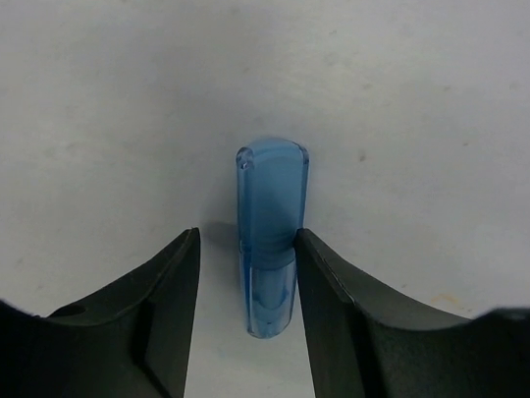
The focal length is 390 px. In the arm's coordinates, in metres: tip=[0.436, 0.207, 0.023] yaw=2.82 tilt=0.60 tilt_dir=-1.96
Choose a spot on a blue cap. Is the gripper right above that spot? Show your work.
Blue cap: pixel (272, 166)
Going straight down, the gripper lands at: (246, 214)
Error right in the picture ≈ 0.009 m
Error up in the picture ≈ 0.020 m
Picture right, in the arm's axes = (cos(yaw), sin(yaw)) = (cos(2.82), sin(2.82)) = (-0.949, 0.316)
Picture up, in the arm's axes = (-sin(yaw), cos(yaw)) = (-0.316, -0.949)
Move = error right * picture right + error up * picture up = 0.009 * (-0.949, 0.316) + 0.020 * (-0.316, -0.949) = (-0.015, -0.016) m
Target = tip + move = (0.436, 0.207) + (-0.015, -0.016) = (0.421, 0.191) m
Length of the move = sqrt((-0.015)^2 + (-0.016)^2) = 0.022 m
Lined up (within 0.02 m)? 0.022 >= 0.02, so no
